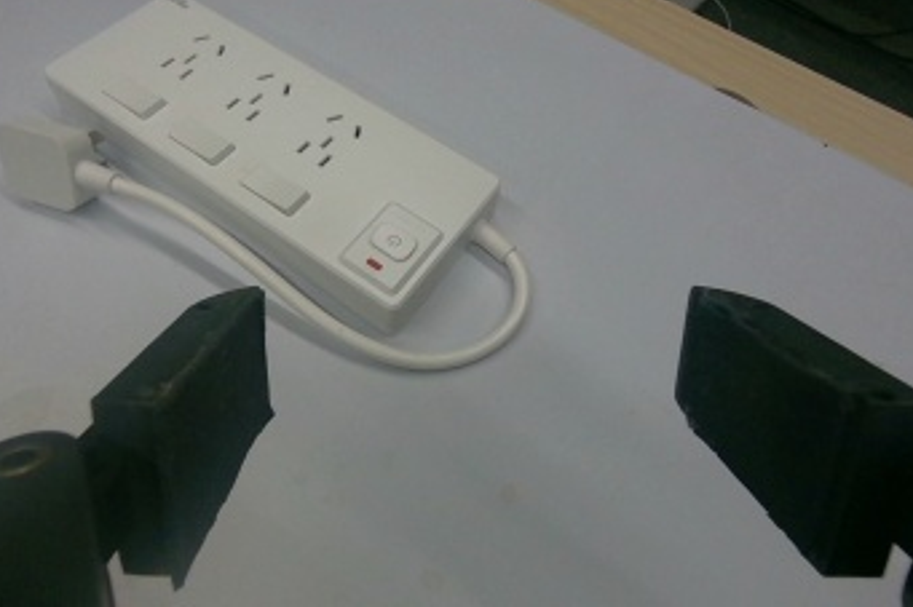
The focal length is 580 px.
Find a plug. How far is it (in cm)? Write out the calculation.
Position in the image: (44, 145)
Edges: (48, 121), (48, 204)
Size in pixels = 204 − 121 = 83 px
Real size ≈ 3.7 cm
Depth = focal length × real size ÷ size in pixels = 580 × 3.7 ÷ 83 = 25.9 cm
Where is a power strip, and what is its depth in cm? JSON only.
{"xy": [311, 172], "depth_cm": 26.1}
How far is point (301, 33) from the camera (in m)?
0.342
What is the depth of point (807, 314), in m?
0.273
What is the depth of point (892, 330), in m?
0.272
